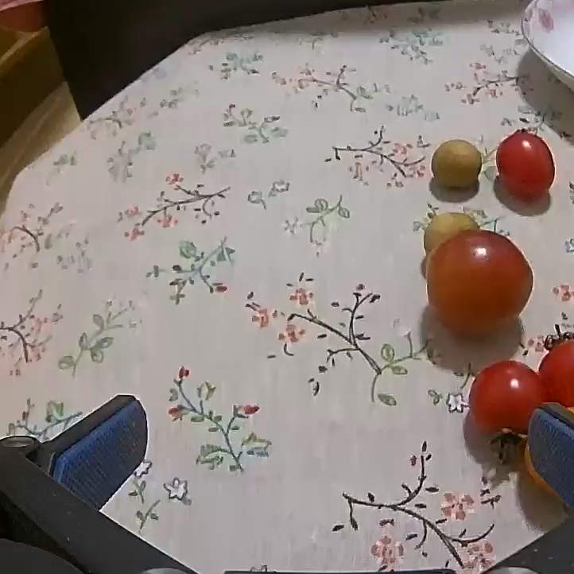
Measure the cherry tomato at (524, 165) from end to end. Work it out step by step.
True size ≈ 3.5 cm
Endpoints: (504, 139), (546, 192)
Apparent size = √((546 − 504)² + (192 − 139)²) = 68 px
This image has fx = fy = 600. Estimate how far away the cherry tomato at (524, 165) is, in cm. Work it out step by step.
Distance = focal length × true size ÷ apparent size = 600 × 3.5 ÷ 68 = 30.9 cm
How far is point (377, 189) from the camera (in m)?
0.315
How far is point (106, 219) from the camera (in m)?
0.322
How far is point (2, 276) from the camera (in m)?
0.321
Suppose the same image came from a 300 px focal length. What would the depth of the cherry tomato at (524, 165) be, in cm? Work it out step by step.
Distance = focal length × true size ÷ apparent size = 300 × 3.5 ÷ 68 = 15.4 cm
